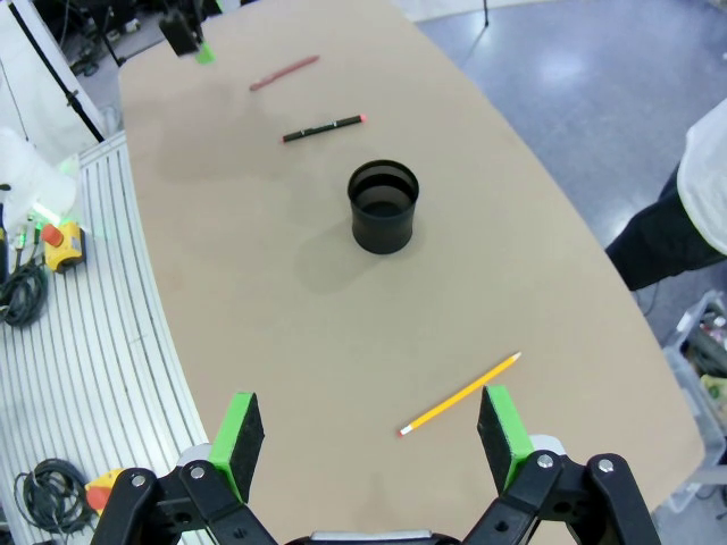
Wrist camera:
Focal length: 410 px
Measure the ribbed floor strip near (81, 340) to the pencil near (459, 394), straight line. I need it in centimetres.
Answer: 67.8 cm
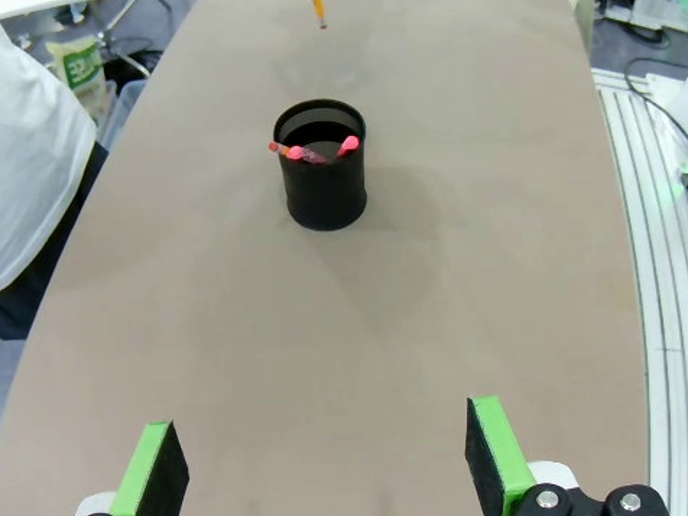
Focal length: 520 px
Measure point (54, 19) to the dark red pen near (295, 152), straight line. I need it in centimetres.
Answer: 289.6 cm
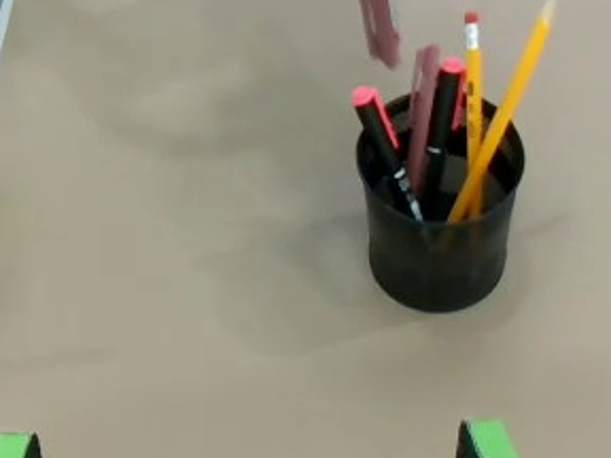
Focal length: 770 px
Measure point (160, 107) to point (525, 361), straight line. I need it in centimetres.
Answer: 30.9 cm
